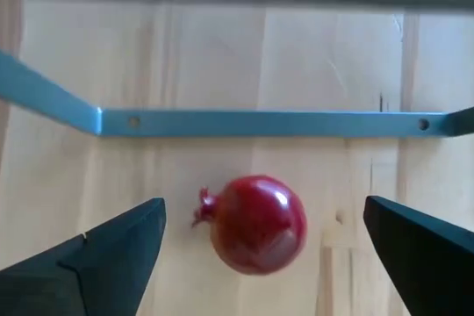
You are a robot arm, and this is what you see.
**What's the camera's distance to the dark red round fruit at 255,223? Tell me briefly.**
0.121 meters from the camera.

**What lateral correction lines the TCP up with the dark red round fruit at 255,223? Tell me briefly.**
0.005 meters left to line up with the dark red round fruit at 255,223.

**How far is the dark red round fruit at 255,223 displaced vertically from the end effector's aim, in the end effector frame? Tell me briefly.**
That's 0.013 meters down, gripper frame.

